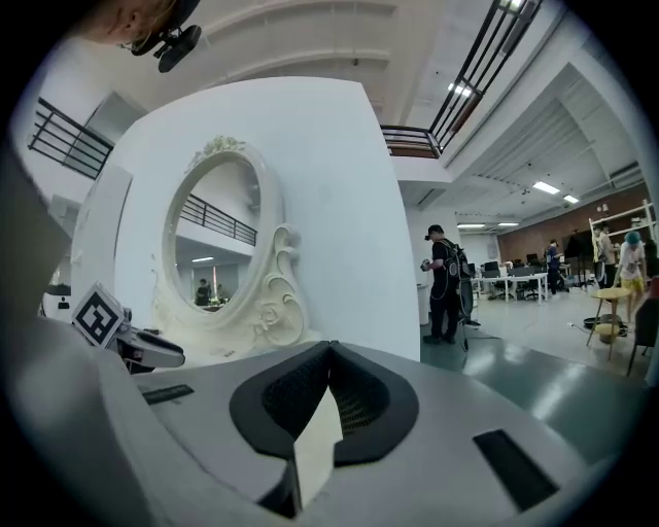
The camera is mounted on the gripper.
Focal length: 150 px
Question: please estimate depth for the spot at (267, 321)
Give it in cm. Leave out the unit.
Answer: 35.0

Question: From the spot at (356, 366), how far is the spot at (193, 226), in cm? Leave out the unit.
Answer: 72.7

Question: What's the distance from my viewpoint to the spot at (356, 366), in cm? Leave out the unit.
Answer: 7.3

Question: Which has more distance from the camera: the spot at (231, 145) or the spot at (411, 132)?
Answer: spot at (411, 132)

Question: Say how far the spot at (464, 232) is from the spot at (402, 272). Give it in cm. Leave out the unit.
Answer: 486.3

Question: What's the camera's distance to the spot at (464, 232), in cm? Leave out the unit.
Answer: 354.0

